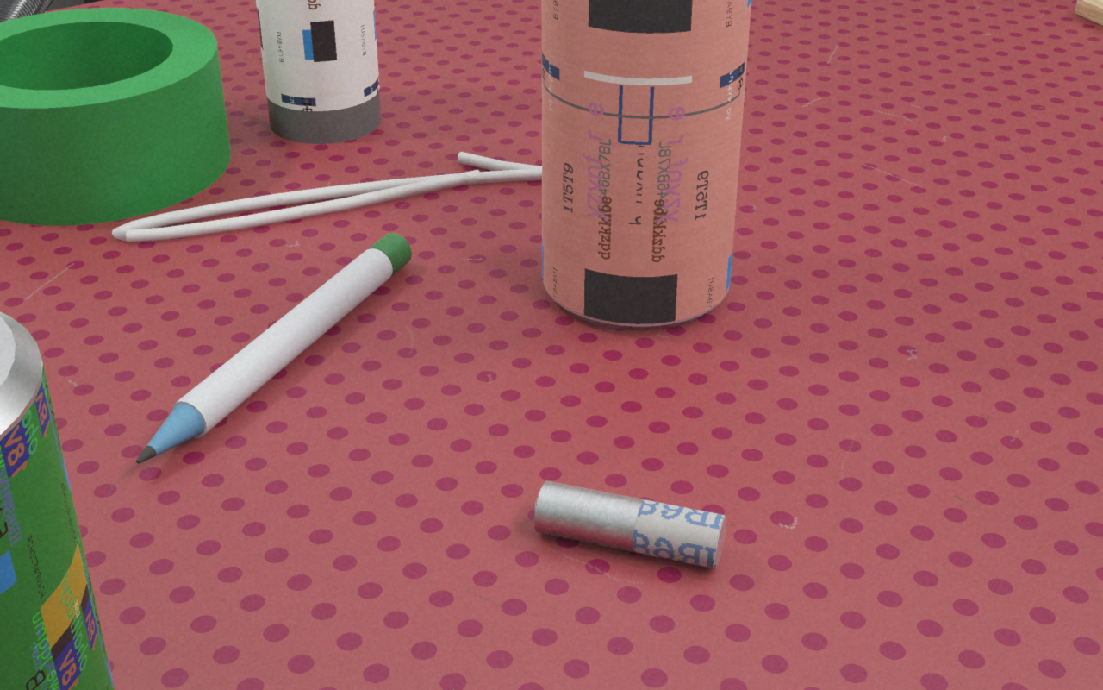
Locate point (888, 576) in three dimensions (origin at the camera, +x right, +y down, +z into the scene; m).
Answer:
(0.089, 0.061, 0.382)

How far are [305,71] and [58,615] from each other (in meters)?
0.360

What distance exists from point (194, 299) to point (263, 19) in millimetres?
151

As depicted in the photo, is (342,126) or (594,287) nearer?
(594,287)

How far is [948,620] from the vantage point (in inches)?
14.49

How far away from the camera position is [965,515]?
1.326 ft

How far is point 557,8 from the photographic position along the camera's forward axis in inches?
17.37

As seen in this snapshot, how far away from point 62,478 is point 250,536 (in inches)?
4.65

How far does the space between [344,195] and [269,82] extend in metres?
0.077

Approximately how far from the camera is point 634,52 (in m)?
0.432

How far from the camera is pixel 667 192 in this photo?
0.457 metres

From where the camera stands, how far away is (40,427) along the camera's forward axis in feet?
0.879

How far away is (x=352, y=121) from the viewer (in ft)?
2.026

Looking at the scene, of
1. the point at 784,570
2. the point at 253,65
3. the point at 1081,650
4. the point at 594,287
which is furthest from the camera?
the point at 253,65

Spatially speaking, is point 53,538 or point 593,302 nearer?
point 53,538

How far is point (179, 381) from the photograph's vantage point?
46.1 centimetres

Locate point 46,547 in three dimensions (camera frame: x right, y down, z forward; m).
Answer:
(-0.096, 0.038, 0.274)
